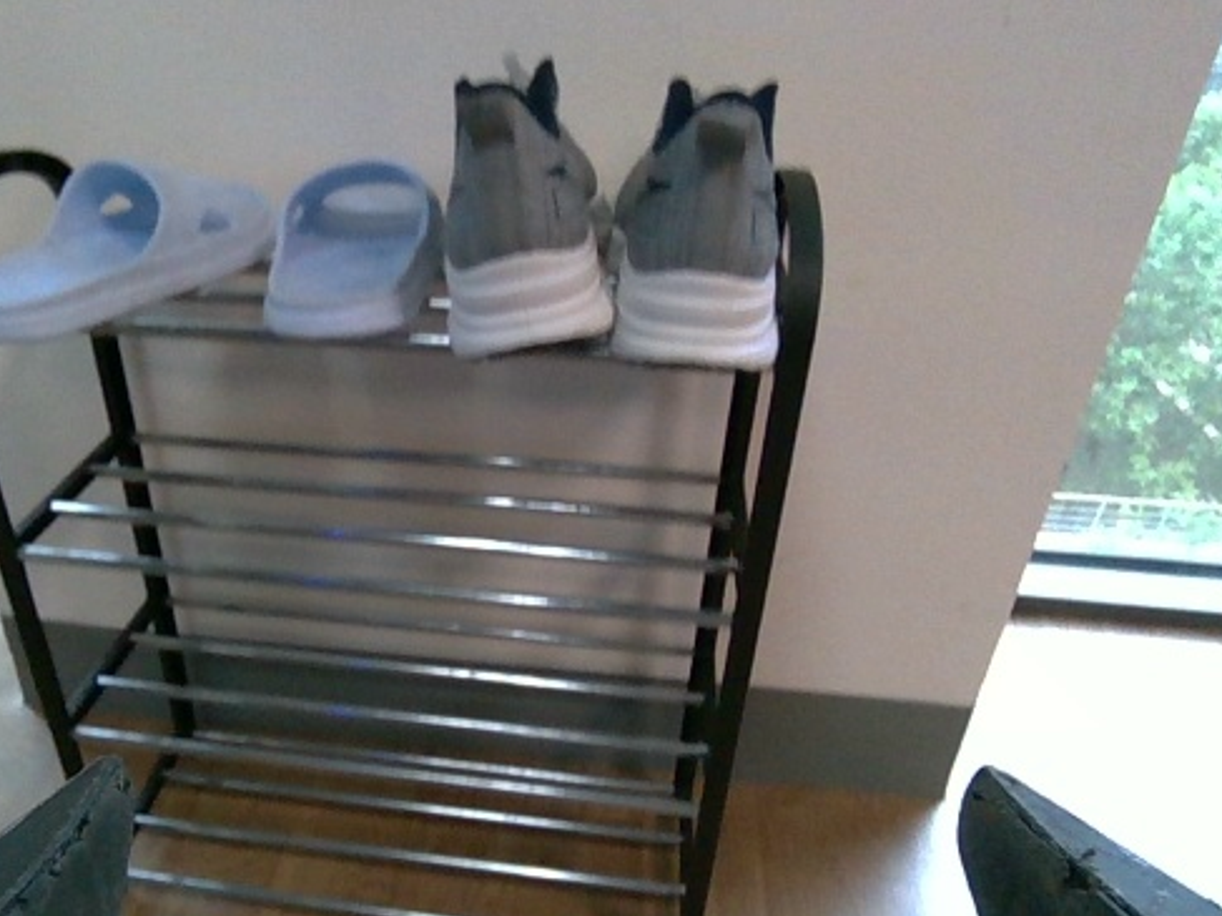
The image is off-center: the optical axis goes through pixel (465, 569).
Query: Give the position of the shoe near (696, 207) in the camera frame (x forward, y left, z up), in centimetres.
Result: 46.6, -10.8, 17.0
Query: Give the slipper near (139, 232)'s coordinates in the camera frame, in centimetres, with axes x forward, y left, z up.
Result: 57.6, 18.9, 19.5
